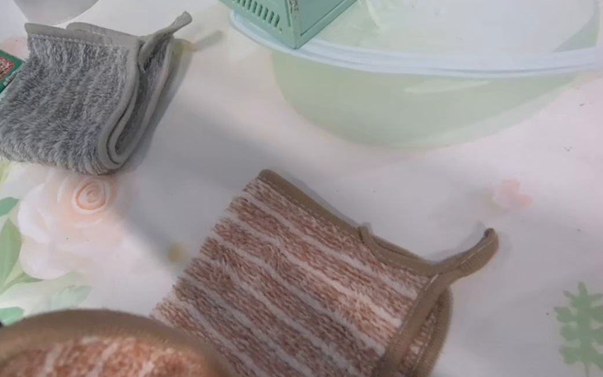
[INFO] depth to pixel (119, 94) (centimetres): 26.8
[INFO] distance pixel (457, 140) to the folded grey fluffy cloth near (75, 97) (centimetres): 25.5
